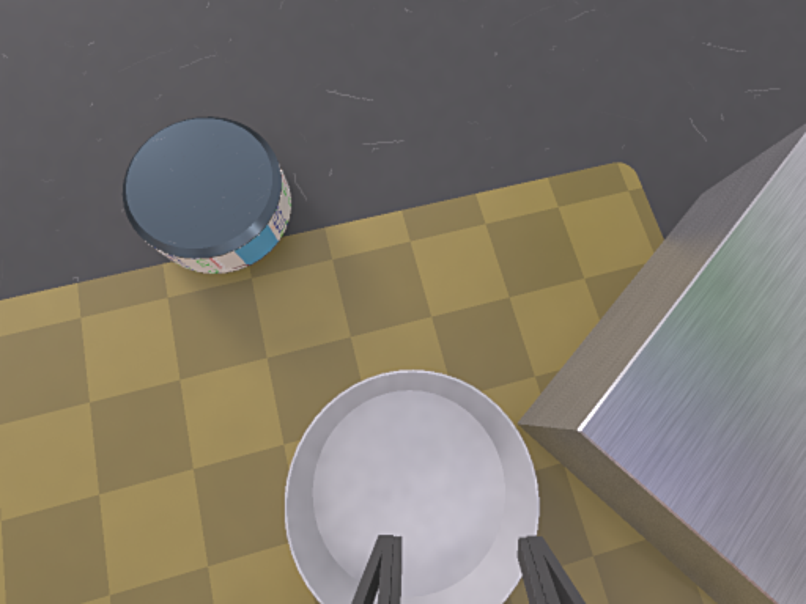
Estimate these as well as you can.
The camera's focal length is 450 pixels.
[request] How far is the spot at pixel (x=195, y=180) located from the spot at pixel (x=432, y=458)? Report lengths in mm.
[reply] 196 mm
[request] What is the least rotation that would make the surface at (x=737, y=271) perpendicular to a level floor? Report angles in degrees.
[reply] 90°
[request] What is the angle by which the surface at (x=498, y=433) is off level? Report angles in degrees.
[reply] 71°
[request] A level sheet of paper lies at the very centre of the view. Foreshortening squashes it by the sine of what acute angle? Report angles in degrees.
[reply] 76°
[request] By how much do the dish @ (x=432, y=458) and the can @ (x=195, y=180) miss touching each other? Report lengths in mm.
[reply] 94 mm
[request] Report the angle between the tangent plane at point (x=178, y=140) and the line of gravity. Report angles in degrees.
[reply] 90°
